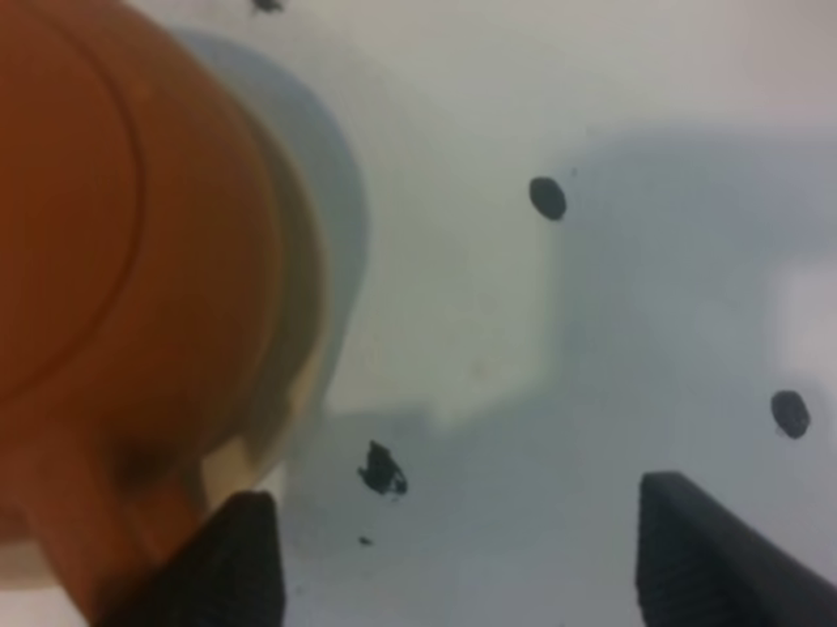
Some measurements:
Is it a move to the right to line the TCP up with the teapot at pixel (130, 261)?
no

